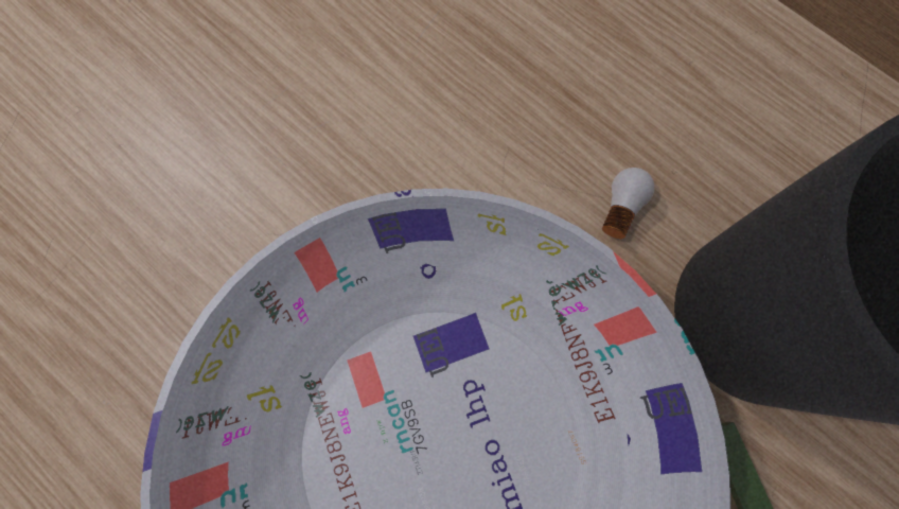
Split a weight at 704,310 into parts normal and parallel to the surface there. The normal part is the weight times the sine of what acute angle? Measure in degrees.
Approximately 3 deg.
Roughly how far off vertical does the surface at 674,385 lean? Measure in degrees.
Approximately 20 deg.
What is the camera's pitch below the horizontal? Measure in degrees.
Approximately 77 deg.
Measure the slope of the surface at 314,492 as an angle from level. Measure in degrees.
Approximately 0 deg.
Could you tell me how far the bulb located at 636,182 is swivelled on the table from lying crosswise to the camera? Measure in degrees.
Approximately 64 deg.
